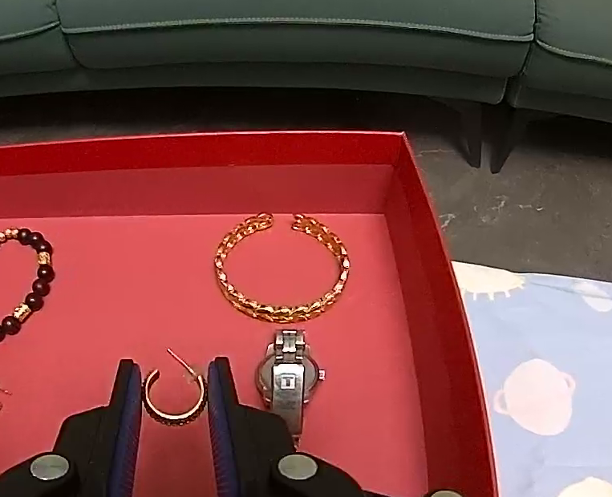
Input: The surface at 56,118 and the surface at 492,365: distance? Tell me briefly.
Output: roughly 101.7 centimetres
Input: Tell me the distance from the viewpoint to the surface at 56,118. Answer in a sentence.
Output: It's about 93.8 centimetres away.
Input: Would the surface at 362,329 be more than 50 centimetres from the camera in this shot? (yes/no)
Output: No.
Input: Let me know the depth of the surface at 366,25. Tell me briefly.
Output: Depth: 60.4 centimetres.
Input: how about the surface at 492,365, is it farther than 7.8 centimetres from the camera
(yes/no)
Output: Yes.
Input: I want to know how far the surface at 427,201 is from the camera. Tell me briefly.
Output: Around 18.5 centimetres.
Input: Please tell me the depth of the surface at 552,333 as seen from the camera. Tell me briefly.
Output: 20.4 centimetres.
